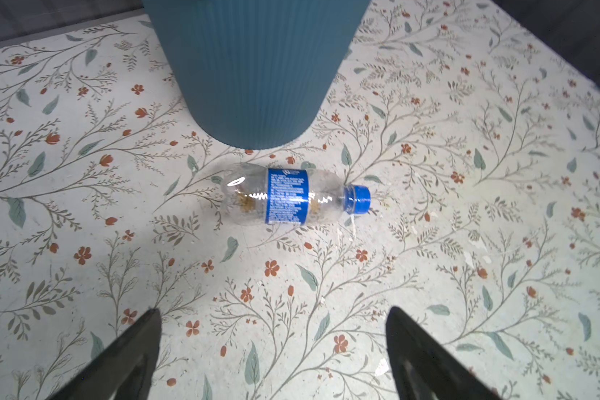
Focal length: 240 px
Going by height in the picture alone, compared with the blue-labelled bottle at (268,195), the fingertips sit lower.
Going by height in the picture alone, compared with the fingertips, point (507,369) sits lower.
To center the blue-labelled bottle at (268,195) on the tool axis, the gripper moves 0.001 meters to the left and 0.028 meters down.
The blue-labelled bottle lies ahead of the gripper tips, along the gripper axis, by 0.144 meters.
